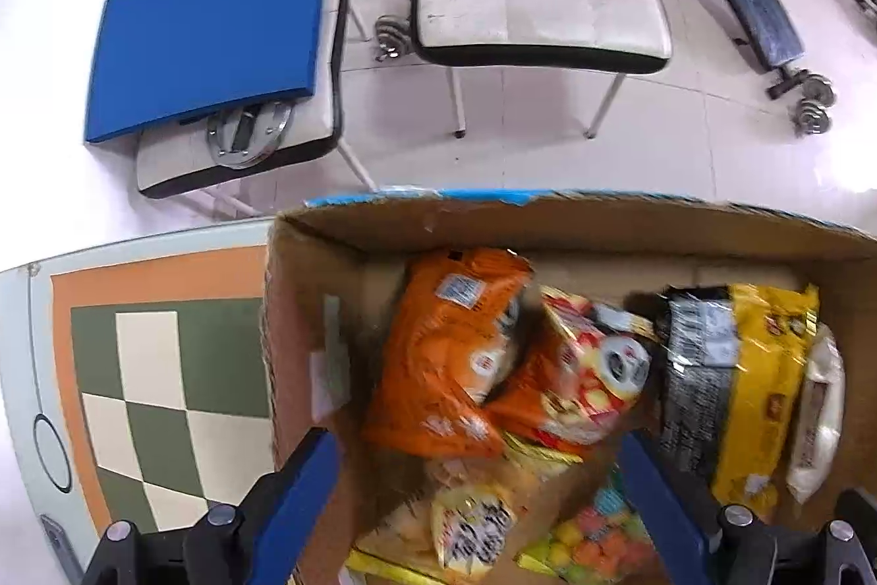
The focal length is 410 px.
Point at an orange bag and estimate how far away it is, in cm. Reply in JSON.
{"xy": [435, 353], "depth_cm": 16.6}
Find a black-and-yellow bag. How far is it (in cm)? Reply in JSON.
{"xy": [752, 373], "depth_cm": 18.1}
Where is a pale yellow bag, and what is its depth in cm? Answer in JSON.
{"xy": [468, 525], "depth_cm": 17.1}
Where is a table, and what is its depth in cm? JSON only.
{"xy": [145, 386], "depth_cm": 22.8}
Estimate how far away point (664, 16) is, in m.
0.475
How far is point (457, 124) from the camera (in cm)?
84.8
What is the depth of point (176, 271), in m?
0.222
